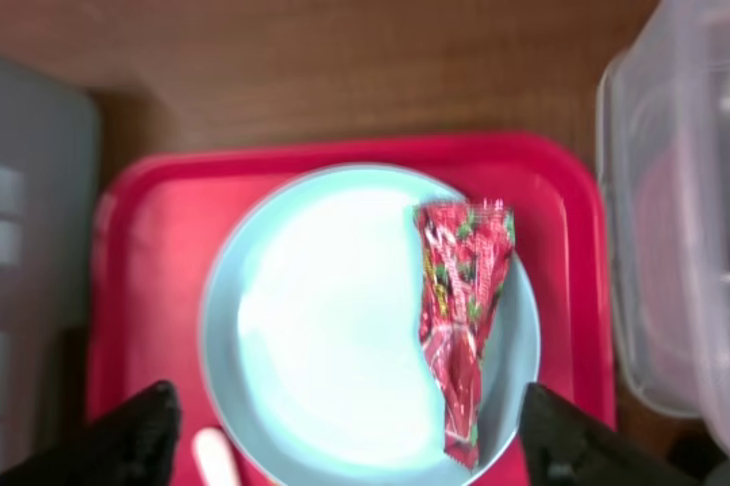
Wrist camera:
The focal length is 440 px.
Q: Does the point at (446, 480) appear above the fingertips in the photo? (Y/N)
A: N
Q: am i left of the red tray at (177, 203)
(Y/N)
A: N
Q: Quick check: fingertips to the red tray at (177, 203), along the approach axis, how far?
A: Approximately 20.1 cm
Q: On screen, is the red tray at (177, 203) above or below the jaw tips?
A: Above
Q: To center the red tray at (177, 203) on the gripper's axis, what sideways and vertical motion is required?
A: 11.4 cm left / 2.6 cm down
